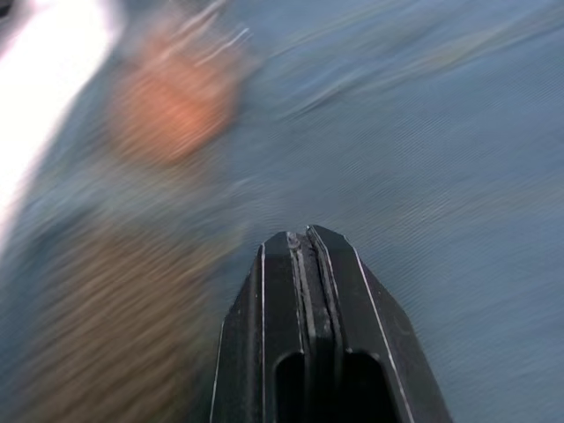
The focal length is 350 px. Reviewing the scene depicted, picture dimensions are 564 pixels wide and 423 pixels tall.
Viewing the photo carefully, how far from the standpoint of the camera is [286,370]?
0.055 metres

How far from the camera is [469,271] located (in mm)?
92

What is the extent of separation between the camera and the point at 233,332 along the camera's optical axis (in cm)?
6.2

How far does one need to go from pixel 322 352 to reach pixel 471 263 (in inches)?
2.26

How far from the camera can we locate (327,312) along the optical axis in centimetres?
6.3

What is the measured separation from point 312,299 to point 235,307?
1.5 cm

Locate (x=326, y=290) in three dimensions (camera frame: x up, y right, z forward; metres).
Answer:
(-0.016, 0.009, 0.066)

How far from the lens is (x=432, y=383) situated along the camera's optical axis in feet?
0.174

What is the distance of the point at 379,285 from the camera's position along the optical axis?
6.9 centimetres

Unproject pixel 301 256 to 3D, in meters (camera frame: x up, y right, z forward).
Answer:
(-0.011, 0.004, 0.076)

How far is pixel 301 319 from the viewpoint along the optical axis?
0.061m

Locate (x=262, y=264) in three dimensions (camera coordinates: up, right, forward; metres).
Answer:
(-0.012, -0.004, 0.073)

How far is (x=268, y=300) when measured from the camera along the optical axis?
2.53 inches

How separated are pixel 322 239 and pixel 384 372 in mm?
33

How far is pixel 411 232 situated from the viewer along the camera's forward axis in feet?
0.340
